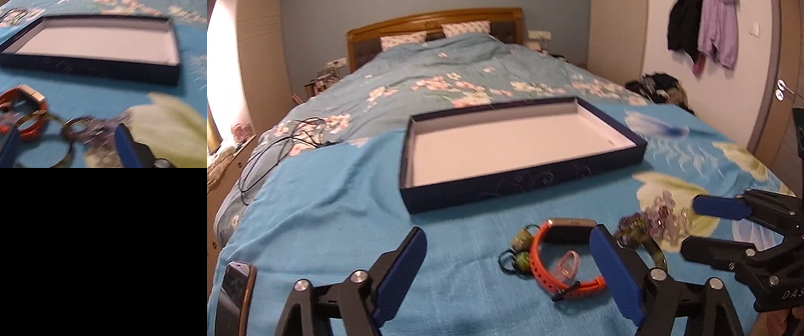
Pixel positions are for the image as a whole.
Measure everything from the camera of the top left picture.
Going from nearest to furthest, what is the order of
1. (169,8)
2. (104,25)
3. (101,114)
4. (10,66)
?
(101,114), (10,66), (104,25), (169,8)

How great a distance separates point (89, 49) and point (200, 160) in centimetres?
24.1

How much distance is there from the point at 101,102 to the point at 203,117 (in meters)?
0.120

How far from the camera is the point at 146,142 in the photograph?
0.164m

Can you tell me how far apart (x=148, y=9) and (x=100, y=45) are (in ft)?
1.722

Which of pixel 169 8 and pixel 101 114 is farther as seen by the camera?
pixel 169 8

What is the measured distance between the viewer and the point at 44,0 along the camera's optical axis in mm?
1092

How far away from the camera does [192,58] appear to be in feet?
0.887

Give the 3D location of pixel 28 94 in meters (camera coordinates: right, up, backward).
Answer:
(-0.084, -0.012, -0.193)

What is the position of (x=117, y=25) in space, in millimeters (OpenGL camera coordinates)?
(32, 121, -374)

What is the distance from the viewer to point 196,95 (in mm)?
208

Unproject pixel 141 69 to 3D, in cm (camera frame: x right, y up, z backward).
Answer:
(4.6, 1.7, -22.0)

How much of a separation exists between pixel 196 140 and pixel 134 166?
0.356 feet

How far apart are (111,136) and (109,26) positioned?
277mm

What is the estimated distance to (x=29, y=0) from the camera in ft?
3.761

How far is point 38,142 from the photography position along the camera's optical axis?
0.553 feet

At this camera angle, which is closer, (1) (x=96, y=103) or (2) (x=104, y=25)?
(1) (x=96, y=103)

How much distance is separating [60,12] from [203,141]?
64.9 centimetres

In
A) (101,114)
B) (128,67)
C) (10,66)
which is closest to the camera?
(101,114)

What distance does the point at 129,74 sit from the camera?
0.229 metres

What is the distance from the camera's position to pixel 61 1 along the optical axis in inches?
35.73

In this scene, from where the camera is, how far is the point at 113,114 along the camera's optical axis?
0.639ft
